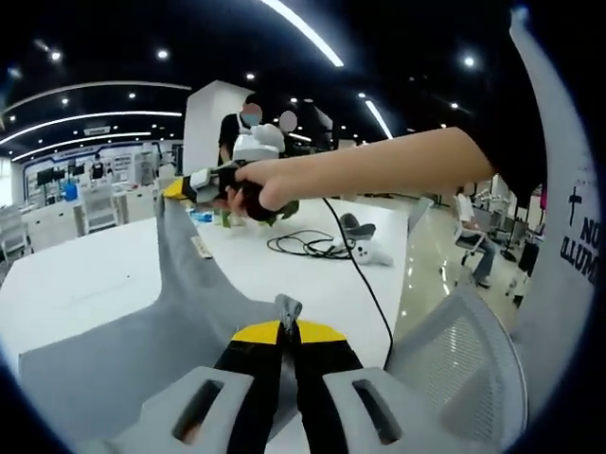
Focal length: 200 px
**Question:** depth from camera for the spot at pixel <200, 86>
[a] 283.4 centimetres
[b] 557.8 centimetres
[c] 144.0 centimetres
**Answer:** a

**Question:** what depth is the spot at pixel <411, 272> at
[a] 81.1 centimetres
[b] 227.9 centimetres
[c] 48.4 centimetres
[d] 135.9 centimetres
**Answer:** b

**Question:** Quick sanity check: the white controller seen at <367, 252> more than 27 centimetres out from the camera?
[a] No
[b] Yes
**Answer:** b

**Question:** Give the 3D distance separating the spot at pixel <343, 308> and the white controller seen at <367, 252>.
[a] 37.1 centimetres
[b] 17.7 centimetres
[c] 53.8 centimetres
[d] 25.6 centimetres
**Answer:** d

